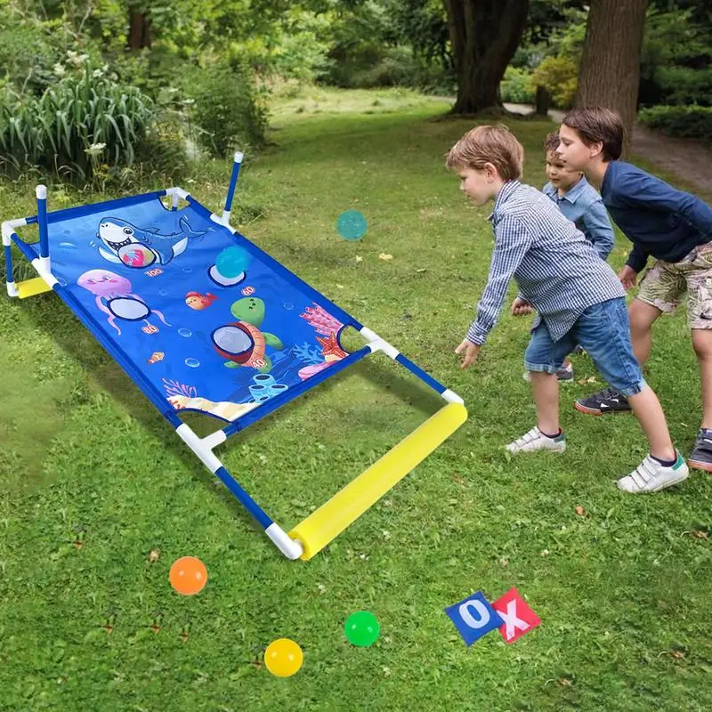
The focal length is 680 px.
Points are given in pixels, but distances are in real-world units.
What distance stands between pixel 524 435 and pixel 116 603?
186 centimetres

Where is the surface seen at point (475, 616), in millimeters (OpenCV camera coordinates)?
(404, 880, 2299)

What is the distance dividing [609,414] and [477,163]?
5.35 feet

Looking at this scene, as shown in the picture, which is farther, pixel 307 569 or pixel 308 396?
pixel 308 396

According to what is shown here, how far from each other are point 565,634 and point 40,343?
3.01 meters

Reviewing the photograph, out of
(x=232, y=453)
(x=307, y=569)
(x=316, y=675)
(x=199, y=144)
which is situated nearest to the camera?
(x=316, y=675)

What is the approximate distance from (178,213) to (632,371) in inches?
108

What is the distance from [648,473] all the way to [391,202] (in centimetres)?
450

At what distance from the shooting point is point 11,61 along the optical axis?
6938mm

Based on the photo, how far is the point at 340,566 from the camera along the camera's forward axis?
2.49m

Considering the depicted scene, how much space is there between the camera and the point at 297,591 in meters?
2.38

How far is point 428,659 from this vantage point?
2162 millimetres

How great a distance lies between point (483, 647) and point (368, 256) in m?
3.57

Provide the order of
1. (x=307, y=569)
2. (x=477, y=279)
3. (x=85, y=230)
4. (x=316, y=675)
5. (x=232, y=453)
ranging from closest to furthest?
(x=316, y=675)
(x=307, y=569)
(x=232, y=453)
(x=85, y=230)
(x=477, y=279)

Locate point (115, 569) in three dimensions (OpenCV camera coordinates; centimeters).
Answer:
(-85, 76, 241)

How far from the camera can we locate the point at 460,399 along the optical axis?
3236 millimetres

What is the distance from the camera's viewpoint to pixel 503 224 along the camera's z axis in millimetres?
2385

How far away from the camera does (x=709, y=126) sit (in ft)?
36.1

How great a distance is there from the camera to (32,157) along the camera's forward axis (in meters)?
5.19

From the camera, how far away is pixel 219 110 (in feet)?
27.4

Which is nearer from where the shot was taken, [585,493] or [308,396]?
[585,493]

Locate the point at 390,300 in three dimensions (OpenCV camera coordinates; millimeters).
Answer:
(231, -375, 4590)

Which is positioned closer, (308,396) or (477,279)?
(308,396)
